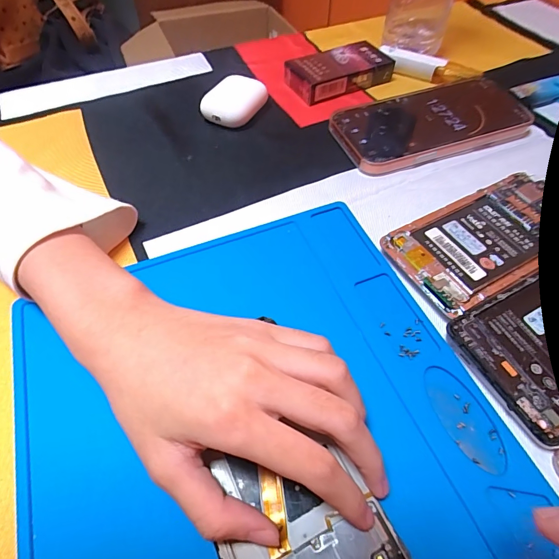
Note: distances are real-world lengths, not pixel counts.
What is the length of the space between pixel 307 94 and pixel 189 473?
334 mm

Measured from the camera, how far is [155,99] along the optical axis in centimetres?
37.3

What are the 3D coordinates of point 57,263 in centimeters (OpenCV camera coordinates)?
(-11.5, -0.8, 19.8)

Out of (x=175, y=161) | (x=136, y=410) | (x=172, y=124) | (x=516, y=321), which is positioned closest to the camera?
(x=136, y=410)

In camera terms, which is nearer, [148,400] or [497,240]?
[148,400]

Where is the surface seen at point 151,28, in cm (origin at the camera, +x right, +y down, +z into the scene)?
(-29.6, -57.8, 88.0)

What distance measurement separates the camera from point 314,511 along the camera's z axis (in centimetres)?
17.1

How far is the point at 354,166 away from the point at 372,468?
22.8 centimetres

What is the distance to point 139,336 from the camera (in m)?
0.179

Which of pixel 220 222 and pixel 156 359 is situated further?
pixel 220 222

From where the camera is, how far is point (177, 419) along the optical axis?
0.499 ft

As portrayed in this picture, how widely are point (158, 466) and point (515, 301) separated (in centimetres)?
21.0

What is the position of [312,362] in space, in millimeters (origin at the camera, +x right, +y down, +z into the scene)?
(14, 37, 167)

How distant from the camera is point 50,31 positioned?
883mm

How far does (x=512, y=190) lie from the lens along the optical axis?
277mm

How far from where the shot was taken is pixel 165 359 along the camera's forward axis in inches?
6.59

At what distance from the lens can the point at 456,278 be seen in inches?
9.26

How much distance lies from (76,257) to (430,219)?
0.223 m

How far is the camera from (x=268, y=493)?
6.88 inches

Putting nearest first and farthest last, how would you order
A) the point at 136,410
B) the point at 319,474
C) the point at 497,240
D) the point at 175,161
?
the point at 319,474, the point at 136,410, the point at 497,240, the point at 175,161

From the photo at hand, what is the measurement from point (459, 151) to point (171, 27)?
0.878 m

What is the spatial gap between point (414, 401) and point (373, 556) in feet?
0.242
